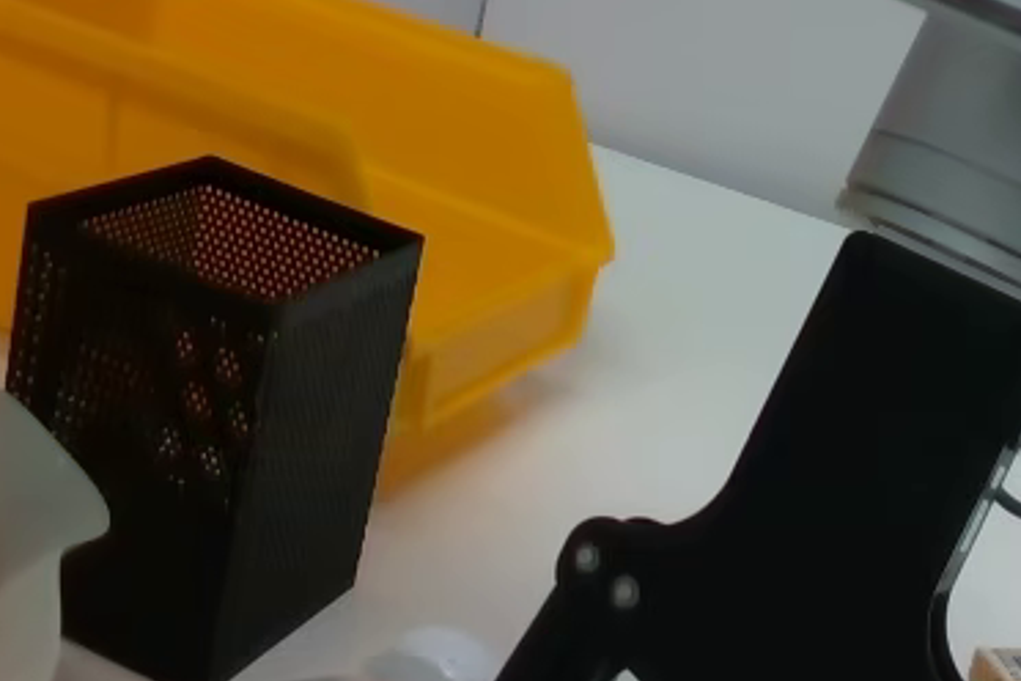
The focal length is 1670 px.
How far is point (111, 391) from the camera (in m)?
0.404
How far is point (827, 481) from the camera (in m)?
0.259
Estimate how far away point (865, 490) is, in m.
0.257
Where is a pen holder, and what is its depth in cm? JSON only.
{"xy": [212, 314], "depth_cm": 38.9}
